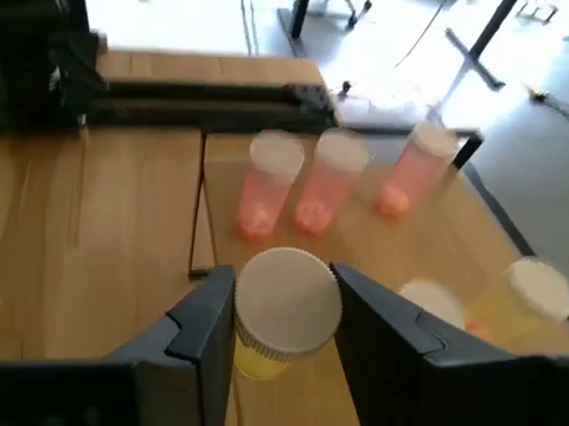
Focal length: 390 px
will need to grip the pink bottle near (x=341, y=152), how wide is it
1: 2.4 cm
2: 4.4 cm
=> 1: 2.4 cm
